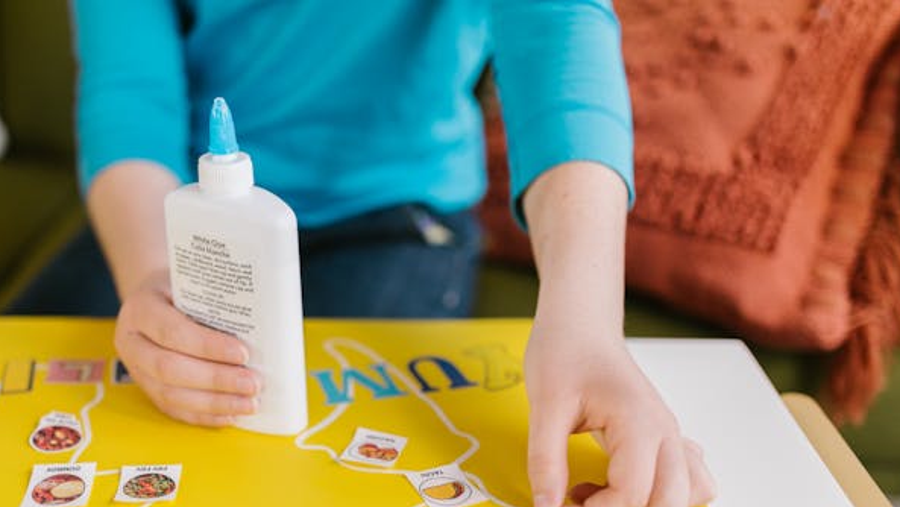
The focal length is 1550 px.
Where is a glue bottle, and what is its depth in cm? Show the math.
Pixel: (242, 270)
Opposite edges: (214, 100), (287, 431)
Size in pixels = √((287 − 214)² + (431 − 100)²) = 339 px
Real size ≈ 17.0 cm
Distance = focal length × real size / size in pixels = 1550 × 17.0 / 339 = 77.7 cm
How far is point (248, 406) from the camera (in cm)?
82.3
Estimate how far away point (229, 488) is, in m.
0.800
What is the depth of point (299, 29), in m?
1.057
